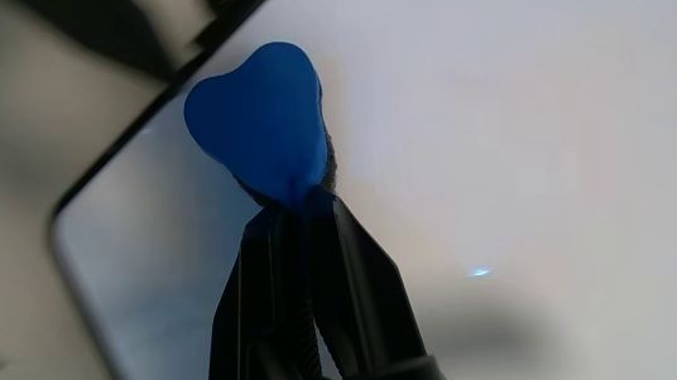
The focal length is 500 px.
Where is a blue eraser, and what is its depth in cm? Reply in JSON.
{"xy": [257, 118], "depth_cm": 13.1}
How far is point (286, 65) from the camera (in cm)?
13.1
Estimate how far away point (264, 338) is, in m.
0.09
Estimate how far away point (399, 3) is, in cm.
17.3
